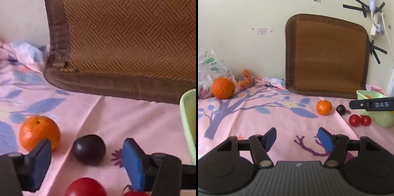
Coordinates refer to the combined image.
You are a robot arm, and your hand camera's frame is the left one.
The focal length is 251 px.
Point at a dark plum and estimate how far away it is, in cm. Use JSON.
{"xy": [88, 148], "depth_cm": 21.4}
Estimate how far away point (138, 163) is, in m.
0.102
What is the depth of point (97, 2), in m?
0.372
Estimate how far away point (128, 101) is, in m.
0.319
